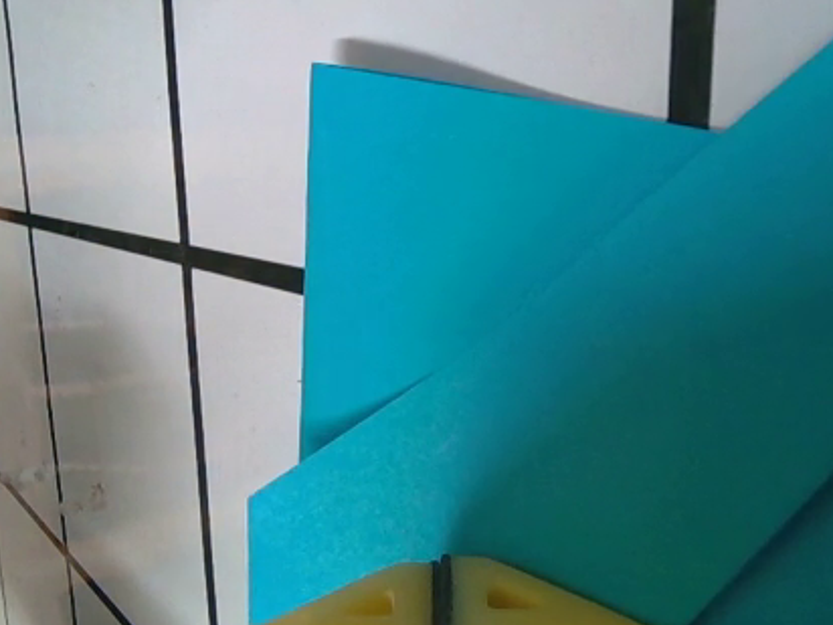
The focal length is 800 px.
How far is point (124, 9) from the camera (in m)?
0.150
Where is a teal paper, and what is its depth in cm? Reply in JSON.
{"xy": [658, 409], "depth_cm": 6.8}
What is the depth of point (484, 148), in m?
0.081
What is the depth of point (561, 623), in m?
0.074
